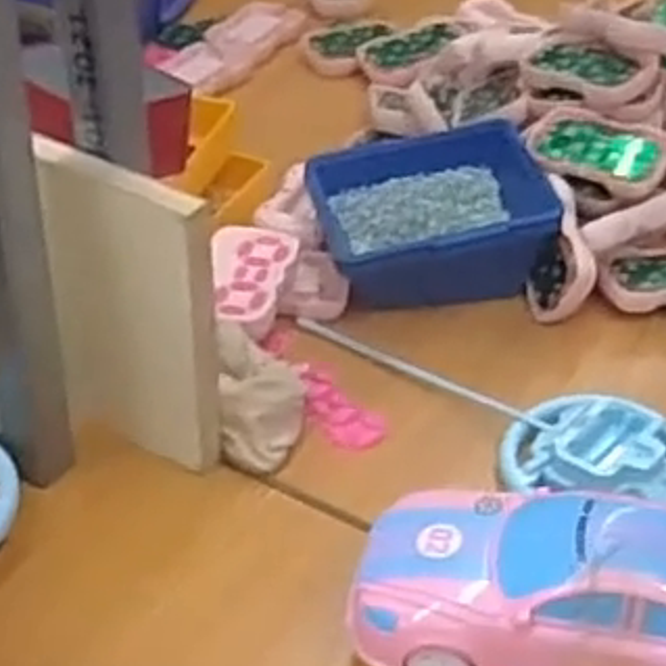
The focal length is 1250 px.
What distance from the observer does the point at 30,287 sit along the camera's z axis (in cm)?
57.3

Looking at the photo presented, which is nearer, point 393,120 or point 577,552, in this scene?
point 577,552

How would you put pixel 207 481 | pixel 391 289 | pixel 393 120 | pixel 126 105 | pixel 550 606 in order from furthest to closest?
pixel 393 120 → pixel 391 289 → pixel 207 481 → pixel 126 105 → pixel 550 606

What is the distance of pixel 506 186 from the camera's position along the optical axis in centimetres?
80.2

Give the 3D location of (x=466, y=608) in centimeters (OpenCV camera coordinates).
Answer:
(5.4, 11.1, 49.8)

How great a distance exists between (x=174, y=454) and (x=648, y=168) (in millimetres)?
362

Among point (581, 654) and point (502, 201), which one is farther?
point (502, 201)

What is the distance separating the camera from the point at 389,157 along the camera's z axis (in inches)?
31.96

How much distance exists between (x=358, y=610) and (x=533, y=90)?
43.7 centimetres

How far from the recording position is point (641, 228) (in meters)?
0.763

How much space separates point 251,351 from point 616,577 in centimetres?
26.5

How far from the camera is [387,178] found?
80.7 centimetres

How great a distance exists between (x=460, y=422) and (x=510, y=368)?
0.066 m

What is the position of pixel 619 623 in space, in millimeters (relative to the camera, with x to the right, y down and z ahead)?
(113, 115, 484)

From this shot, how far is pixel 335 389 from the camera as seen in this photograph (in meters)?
0.688

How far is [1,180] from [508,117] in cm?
39.0

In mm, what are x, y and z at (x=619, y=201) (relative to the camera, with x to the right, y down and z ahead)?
(178, -82, 770)

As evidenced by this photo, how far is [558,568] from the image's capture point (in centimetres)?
49.2

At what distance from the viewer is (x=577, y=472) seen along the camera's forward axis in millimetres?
624

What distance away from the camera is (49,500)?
62.7 cm

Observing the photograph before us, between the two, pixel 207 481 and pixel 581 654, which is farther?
pixel 207 481

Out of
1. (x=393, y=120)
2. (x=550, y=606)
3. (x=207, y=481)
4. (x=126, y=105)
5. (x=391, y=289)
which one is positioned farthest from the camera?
(x=393, y=120)

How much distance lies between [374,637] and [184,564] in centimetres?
12.9
